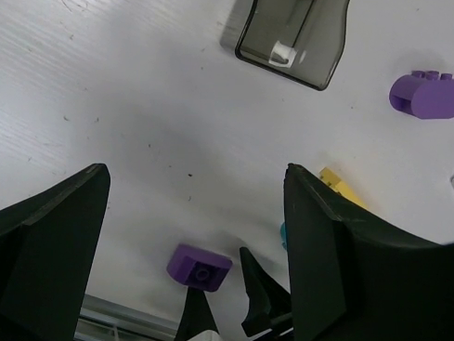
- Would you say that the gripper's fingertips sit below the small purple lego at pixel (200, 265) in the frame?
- No.
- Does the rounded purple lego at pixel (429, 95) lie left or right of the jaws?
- Should be right.
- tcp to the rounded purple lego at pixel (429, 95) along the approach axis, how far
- I'd say 16.3cm.
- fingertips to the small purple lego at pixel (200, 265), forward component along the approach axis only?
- About 4.6cm, forward only.
